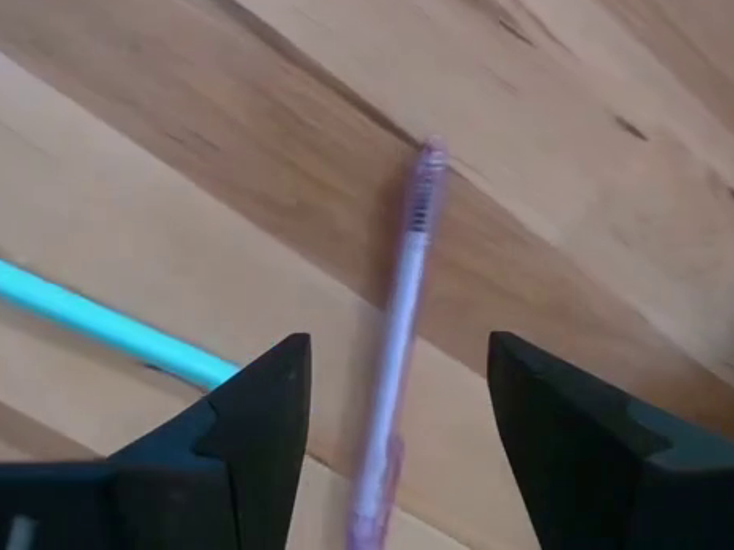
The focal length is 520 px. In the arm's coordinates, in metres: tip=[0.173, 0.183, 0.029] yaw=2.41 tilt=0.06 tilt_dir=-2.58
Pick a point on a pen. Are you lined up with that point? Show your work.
Pen: at (397, 328)
Going straight down, the gripper lands at: (391, 287)
Gap right in the image ≈ 0.001 m
Gap up in the image ≈ -0.012 m
Image right, in the arm's axes = (cos(yaw), sin(yaw)) = (cos(2.41), sin(2.41)) = (-0.744, 0.668)
Image up, in the arm's axes = (-sin(yaw), cos(yaw)) = (-0.668, -0.744)
Move = gap right * image right + gap up * image up = 0.001 * (-0.744, 0.668) + (-0.012) * (-0.668, -0.744) = (0.007, 0.010) m
Target = tip + move = (0.173, 0.183) + (0.007, 0.010) = (0.180, 0.193) m
Distance to move = sqrt(0.007^2 + 0.010^2) = 0.012 m
Lined up (within 0.02 m)? 0.012 < 0.02, so yes
